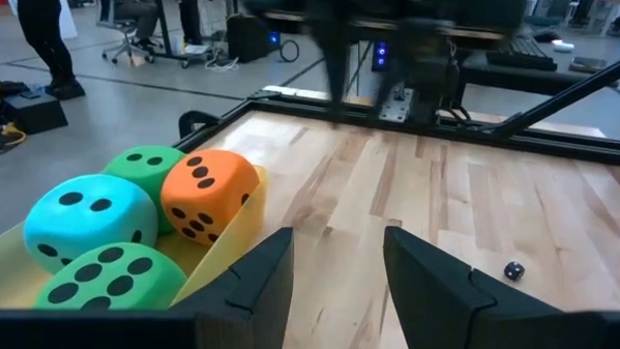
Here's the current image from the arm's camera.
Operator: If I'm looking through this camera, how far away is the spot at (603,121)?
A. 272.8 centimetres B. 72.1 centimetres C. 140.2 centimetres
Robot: A
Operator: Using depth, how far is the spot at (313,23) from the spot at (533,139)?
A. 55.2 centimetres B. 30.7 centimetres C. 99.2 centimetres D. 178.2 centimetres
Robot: A
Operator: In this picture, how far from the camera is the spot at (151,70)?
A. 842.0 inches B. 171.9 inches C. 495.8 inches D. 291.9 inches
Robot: B
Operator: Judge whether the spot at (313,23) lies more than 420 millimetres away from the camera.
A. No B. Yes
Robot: A
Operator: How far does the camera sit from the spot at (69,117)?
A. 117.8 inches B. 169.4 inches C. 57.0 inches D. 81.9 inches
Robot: A
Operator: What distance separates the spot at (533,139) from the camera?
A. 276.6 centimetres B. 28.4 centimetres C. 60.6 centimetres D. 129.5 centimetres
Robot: C
